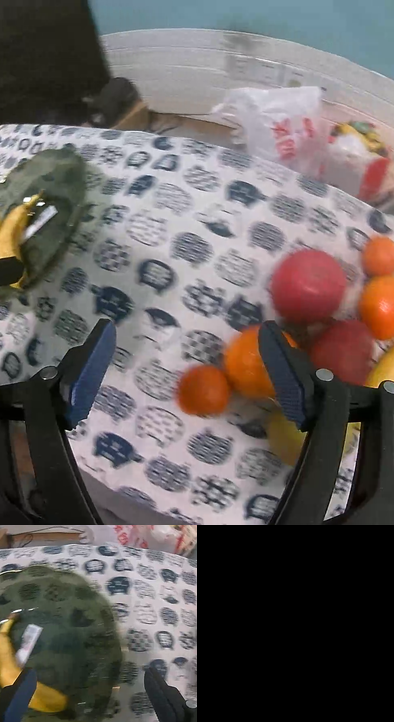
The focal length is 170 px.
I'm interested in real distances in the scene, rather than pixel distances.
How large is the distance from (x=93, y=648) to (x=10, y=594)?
16.3 cm

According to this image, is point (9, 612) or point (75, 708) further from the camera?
point (9, 612)

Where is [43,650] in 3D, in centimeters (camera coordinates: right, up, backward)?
(-7.8, -3.8, -23.2)

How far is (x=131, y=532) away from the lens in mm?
669

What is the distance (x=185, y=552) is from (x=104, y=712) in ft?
2.824

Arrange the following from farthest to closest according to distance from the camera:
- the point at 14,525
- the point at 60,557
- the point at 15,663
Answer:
the point at 14,525
the point at 60,557
the point at 15,663

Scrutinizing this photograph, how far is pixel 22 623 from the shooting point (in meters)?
0.244

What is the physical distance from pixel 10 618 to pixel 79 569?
139mm

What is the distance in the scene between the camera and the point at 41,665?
22.4 centimetres

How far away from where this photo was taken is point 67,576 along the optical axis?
0.742 feet

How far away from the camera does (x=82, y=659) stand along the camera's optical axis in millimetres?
229

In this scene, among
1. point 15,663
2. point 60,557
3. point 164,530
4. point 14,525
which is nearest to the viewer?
point 15,663

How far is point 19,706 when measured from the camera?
0.256 feet

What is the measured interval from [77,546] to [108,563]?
0.069m

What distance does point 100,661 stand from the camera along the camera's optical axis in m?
0.225

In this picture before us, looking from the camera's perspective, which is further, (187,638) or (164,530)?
(164,530)

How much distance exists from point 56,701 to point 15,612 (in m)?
0.154

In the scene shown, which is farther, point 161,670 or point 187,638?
point 187,638

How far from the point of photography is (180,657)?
0.248 metres

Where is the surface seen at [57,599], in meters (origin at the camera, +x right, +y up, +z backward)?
(-0.064, 0.038, -0.264)

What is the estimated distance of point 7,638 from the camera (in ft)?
0.705

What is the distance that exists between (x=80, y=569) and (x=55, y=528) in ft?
2.116

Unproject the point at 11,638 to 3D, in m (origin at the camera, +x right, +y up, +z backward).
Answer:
(-0.129, -0.022, -0.233)
